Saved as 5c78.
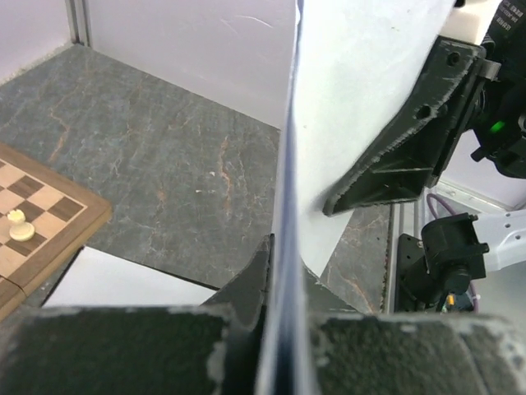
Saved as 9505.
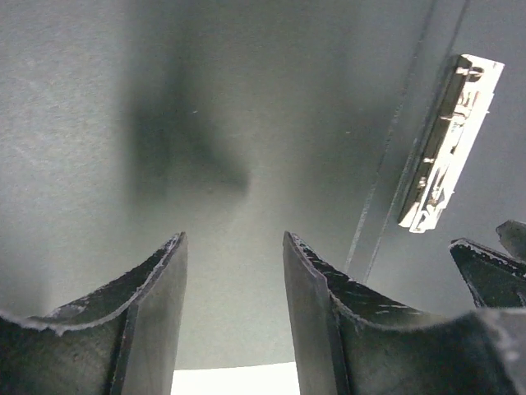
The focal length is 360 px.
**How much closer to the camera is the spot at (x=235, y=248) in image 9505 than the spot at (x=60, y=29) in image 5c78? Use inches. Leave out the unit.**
20.9

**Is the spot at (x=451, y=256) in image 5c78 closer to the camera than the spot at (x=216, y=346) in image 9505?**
no

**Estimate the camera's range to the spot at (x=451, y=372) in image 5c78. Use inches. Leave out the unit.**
1.1

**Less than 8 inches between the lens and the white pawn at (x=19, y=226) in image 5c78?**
no

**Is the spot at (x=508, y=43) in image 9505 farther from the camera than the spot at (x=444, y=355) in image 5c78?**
yes

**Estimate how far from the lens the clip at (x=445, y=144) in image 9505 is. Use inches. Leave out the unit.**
8.1

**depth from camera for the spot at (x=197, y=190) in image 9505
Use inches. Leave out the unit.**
6.9

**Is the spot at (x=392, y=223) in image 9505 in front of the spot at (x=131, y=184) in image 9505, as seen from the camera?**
no

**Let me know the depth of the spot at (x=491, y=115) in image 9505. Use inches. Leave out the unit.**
8.5

